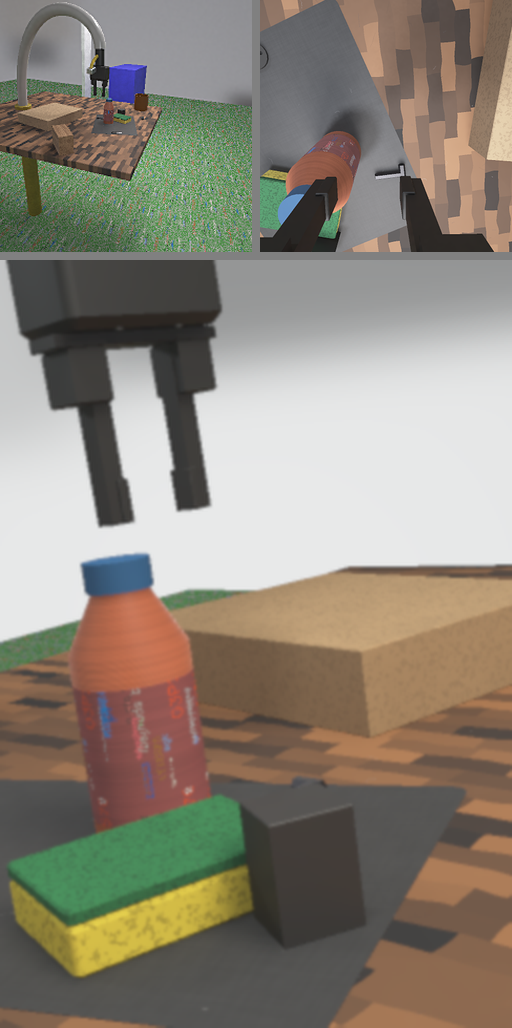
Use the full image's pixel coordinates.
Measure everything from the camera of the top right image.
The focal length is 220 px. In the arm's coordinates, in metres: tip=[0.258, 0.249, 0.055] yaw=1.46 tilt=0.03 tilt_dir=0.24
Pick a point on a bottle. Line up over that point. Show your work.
Bottle: pixel (321, 165)
Spot straight below the gripper: (376, 131)
Gap right in the image ≈ -0.039 m
Gap up in the image ≈ -0.002 m
Image right, in the arm's axes = (cos(yaw), sin(yaw)) = (cos(1.46), sin(1.46)) = (0.111, 0.994)
Image up, in the arm's axes = (-sin(yaw), cos(yaw)) = (-0.994, 0.111)
Move = gap right · image right + gap up · image up = -0.039 · (0.111, 0.994) + (-0.002) · (-0.994, 0.111) = (-0.002, -0.039) m
Goal = tip + move = (0.258, 0.249) + (-0.002, -0.039) = (0.256, 0.210) m
Distance to move = √((-0.002)² + (-0.039)²) = 0.039 m
Lined up already (within 0.02 m)? 0.039 ≥ 0.02, so no
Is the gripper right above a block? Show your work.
Block: pixel (324, 250)
Spot straight below the gripper: (376, 131)
Gap right in the image ≈ -0.060 m
Gap up in the image ≈ -0.128 m
Image right, in the arm's axes = (cos(yaw), sin(yaw)) = (cos(1.46), sin(1.46)) = (0.111, 0.994)
Image up, in the arm's axes = (-sin(yaw), cos(yaw)) = (-0.994, 0.111)
Move = gap right · image right + gap up · image up = -0.060 · (0.111, 0.994) + (-0.128) · (-0.994, 0.111) = (0.121, -0.074) m
Goal = tip + move = (0.258, 0.249) + (0.121, -0.074) = (0.379, 0.175) m
Distance to move = √(0.121² + (-0.074)²) = 0.142 m
Lined up (within 0.02 m)? 0.142 ≥ 0.02, so no
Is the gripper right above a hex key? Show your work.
Hex key: pixel (392, 173)
Spot straight below the gripper: (376, 131)
Gap right in the image ≈ 0.020 m
Gap up in the image ≈ -0.050 m
Image right, in the arm's axes = (cos(yaw), sin(yaw)) = (cos(1.46), sin(1.46)) = (0.111, 0.994)
Image up, in the arm's axes = (-sin(yaw), cos(yaw)) = (-0.994, 0.111)
Move = gap right · image right + gap up · image up = 0.020 · (0.111, 0.994) + (-0.050) · (-0.994, 0.111) = (0.052, 0.014) m
Goal = tip + move = (0.258, 0.249) + (0.052, 0.014) = (0.310, 0.263) m
Distance to move = √(0.052² + 0.014²) = 0.054 m
Lined up (within 0.02 m)? 0.054 ≥ 0.02, so no
